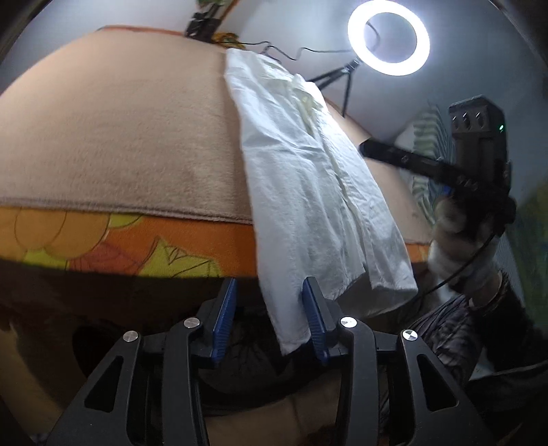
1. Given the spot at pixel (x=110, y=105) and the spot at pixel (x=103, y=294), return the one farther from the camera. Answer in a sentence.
Between the spot at pixel (x=103, y=294) and the spot at pixel (x=110, y=105), the one that lies farther from the camera is the spot at pixel (x=110, y=105).
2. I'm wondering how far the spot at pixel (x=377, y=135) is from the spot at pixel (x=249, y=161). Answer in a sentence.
As the crow flies, the spot at pixel (x=249, y=161) to the spot at pixel (x=377, y=135) is 91.3cm.
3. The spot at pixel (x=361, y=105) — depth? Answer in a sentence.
The spot at pixel (x=361, y=105) appears at a camera distance of 67.4cm.
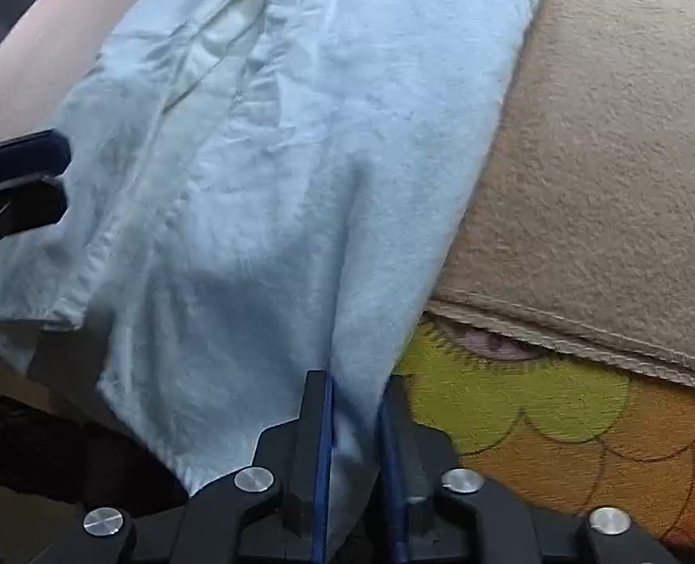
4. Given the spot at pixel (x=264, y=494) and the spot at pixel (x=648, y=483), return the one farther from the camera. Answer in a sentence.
Between the spot at pixel (x=648, y=483) and the spot at pixel (x=264, y=494), the one that lies farther from the camera is the spot at pixel (x=648, y=483).
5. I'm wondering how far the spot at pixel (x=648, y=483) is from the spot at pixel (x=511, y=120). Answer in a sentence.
As the crow flies, the spot at pixel (x=511, y=120) to the spot at pixel (x=648, y=483) is 11.5cm.
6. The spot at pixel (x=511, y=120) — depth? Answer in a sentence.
The spot at pixel (x=511, y=120) appears at a camera distance of 14.4cm.
